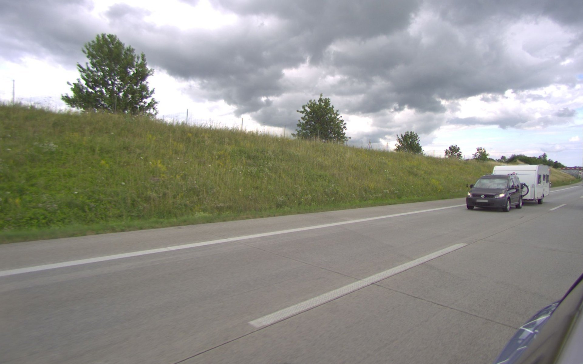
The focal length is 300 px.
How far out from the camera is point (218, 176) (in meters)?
16.6

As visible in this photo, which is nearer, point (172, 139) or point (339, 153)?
point (172, 139)

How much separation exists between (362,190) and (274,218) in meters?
13.1

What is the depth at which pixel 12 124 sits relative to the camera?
14.2 m

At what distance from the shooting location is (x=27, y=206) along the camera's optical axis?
32.9 feet

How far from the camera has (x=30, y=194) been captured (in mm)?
10601

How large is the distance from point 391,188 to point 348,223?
54.6 ft

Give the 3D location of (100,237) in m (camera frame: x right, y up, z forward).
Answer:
(-4.58, -1.38, 7.36)

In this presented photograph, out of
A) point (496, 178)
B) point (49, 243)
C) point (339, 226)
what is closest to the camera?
point (49, 243)

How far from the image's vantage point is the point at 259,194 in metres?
16.8

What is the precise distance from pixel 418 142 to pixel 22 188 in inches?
2301

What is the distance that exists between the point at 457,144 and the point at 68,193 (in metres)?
83.2

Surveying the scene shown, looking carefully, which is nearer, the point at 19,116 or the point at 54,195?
the point at 54,195

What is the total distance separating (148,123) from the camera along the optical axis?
2025cm

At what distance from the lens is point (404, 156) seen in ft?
137

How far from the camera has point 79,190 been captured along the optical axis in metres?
11.6

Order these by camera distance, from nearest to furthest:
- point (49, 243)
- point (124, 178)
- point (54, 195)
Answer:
point (49, 243) < point (54, 195) < point (124, 178)

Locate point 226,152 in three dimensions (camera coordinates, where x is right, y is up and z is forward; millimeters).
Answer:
(-4083, 1698, 20279)

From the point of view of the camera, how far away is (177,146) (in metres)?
19.0

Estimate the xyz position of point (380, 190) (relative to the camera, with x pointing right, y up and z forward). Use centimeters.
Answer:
(739, -93, 2404)

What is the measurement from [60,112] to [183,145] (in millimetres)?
6804

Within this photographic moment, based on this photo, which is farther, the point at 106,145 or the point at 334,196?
the point at 334,196

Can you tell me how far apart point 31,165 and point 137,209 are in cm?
476
